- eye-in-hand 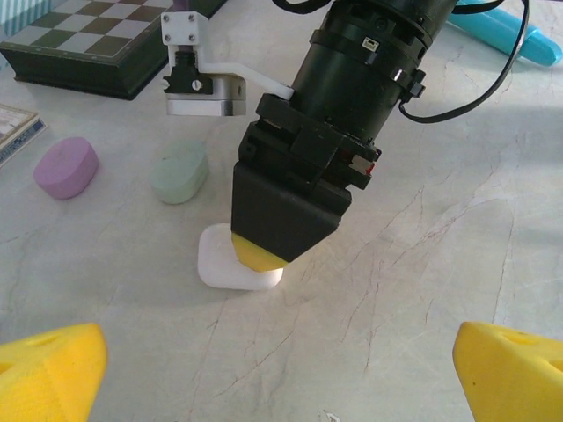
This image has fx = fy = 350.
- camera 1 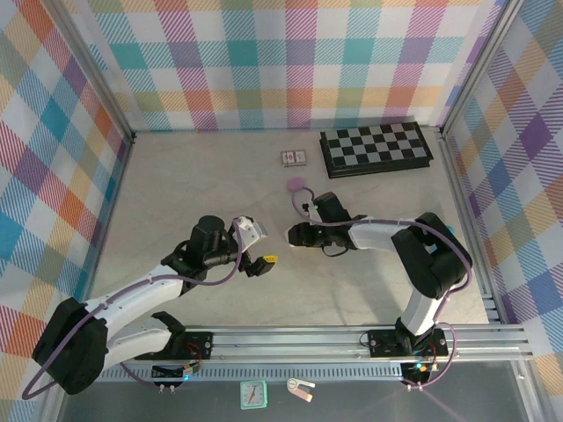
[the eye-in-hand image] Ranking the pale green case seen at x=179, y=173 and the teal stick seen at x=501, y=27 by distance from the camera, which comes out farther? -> The teal stick
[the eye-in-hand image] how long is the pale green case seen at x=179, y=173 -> Approx. 6 centimeters
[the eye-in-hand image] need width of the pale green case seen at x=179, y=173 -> Approx. 4 centimeters
